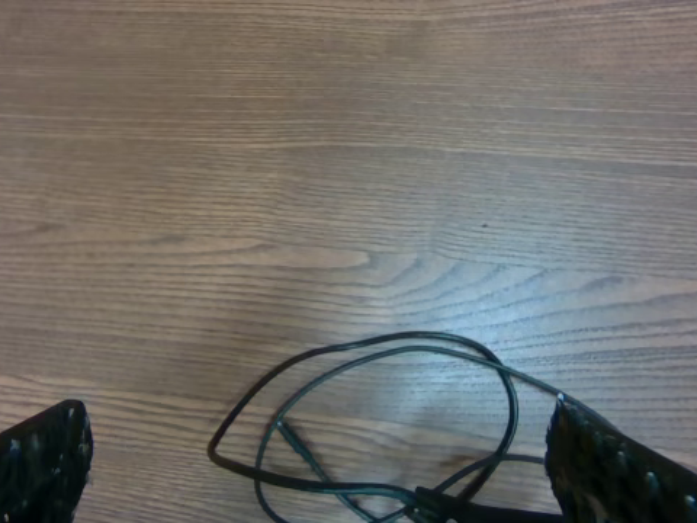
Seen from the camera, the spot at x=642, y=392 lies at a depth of 34 centimeters.
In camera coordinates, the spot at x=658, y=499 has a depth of 7 centimeters.
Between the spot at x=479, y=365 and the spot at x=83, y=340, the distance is 30 centimeters.
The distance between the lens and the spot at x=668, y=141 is 38 centimeters.
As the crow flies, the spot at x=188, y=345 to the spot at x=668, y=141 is 41 centimeters.
